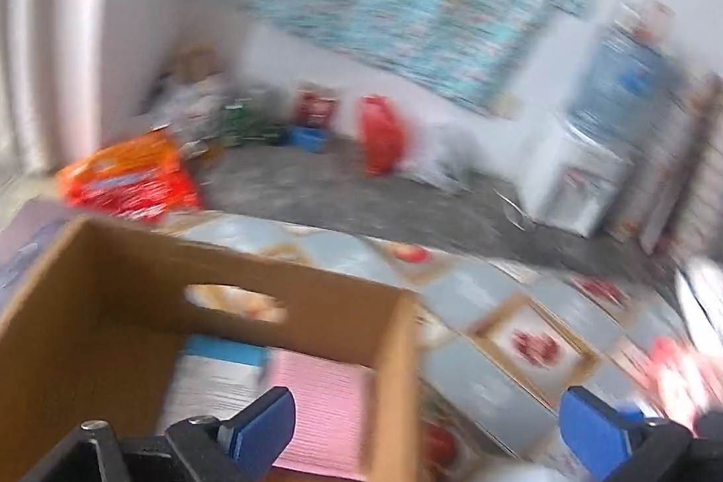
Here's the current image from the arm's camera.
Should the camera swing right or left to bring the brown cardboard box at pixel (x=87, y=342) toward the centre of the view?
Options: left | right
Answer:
left
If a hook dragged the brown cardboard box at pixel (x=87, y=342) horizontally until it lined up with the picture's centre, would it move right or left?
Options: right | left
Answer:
right
